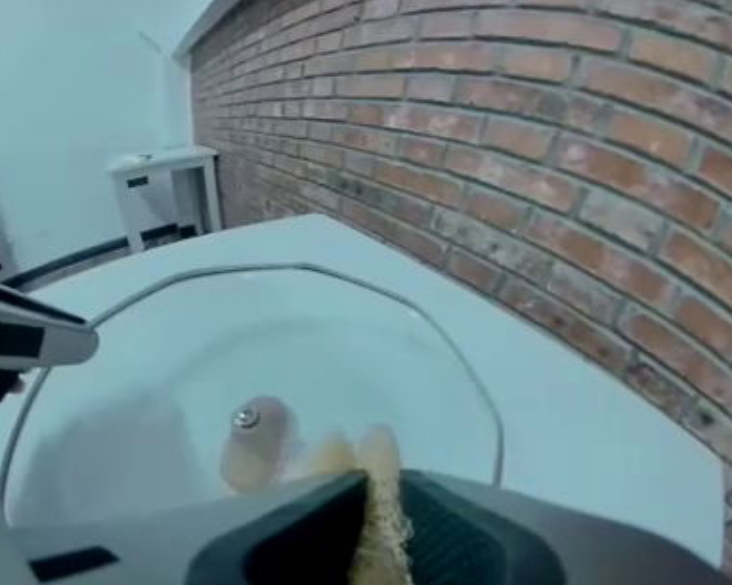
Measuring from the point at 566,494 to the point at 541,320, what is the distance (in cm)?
32.0

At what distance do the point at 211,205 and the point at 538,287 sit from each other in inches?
68.26

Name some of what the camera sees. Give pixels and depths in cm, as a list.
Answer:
- yellow sponge (373, 568): 7.8 cm
- knob (255, 440): 16.7 cm

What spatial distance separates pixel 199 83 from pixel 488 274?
2.064 metres

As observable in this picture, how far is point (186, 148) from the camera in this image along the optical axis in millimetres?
1657

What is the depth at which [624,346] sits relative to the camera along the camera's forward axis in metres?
0.325

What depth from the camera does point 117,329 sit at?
0.895 feet

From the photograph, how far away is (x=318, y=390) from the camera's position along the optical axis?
0.234 meters

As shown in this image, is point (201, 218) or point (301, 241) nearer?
point (301, 241)

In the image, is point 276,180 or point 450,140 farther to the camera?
point 276,180

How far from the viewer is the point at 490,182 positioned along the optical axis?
17.23 inches

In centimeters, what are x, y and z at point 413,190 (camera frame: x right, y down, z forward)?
(9.3, -20.5, 56.3)

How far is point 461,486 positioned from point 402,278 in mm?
346

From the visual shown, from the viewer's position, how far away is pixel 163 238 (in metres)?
2.163

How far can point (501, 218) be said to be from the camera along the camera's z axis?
0.439 meters

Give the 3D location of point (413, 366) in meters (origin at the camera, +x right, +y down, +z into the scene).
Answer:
(0.046, 0.071, 0.268)

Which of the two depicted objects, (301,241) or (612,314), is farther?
(301,241)

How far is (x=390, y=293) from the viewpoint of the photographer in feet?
1.227
